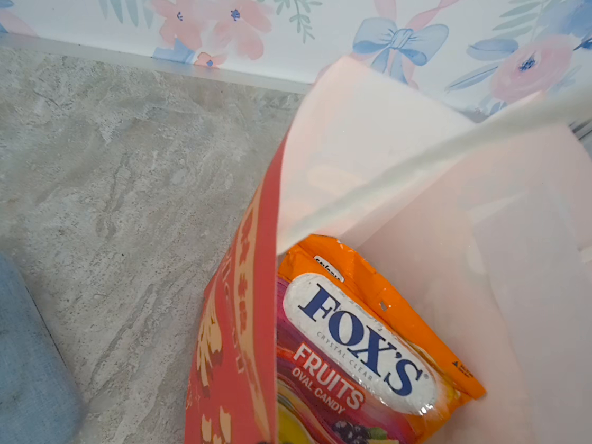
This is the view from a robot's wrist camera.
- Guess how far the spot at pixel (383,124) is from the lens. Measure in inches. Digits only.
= 5.7
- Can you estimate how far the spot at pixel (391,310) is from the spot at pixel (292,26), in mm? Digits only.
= 409
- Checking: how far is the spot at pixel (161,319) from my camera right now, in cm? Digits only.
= 31.7
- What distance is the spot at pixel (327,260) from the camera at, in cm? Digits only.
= 22.7
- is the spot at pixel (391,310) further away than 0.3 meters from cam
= nope
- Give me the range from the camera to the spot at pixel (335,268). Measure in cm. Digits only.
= 22.5
